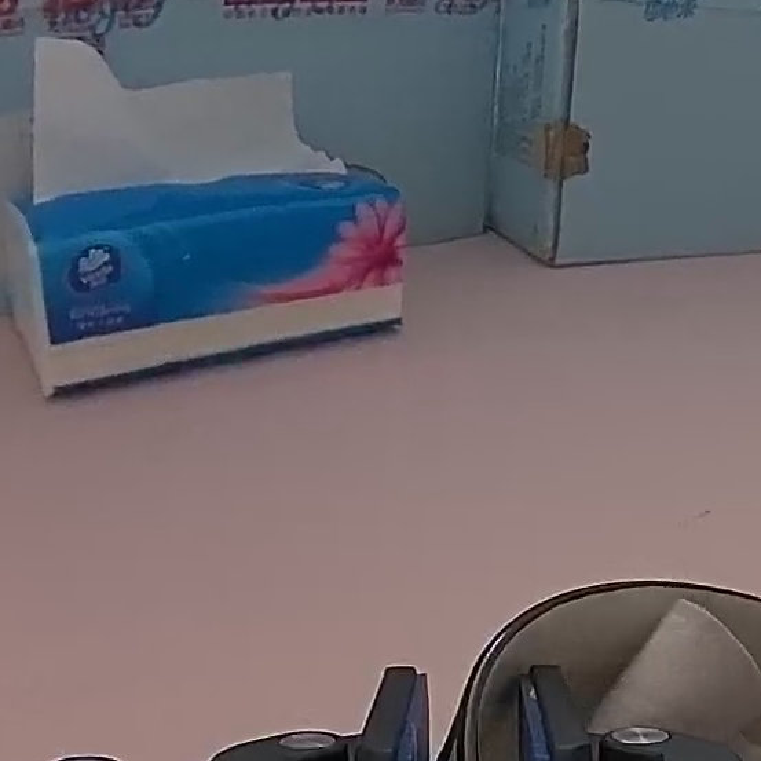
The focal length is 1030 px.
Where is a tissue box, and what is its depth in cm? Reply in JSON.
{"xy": [143, 278], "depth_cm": 35.9}
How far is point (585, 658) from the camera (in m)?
0.178
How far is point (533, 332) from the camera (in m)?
0.445
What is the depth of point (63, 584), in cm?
26.9
